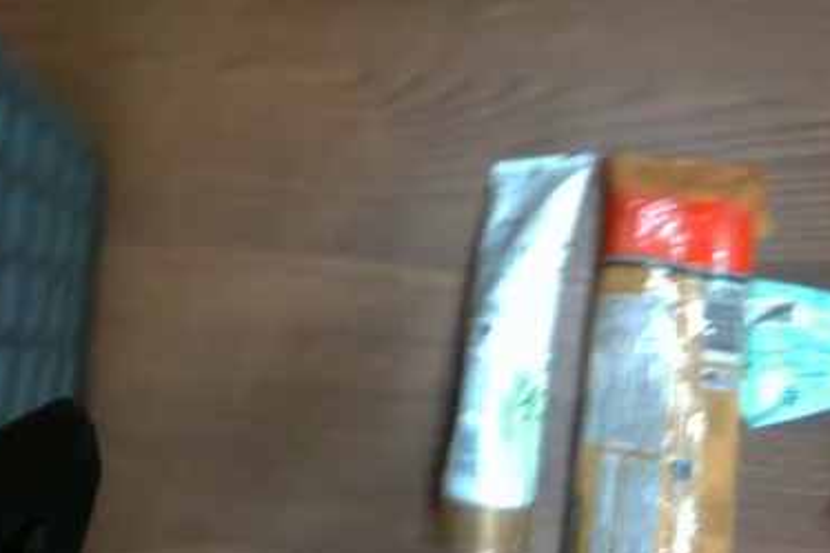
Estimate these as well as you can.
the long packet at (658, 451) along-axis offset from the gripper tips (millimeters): 202
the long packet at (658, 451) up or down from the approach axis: down
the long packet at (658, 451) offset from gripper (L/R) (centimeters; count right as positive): 9.8
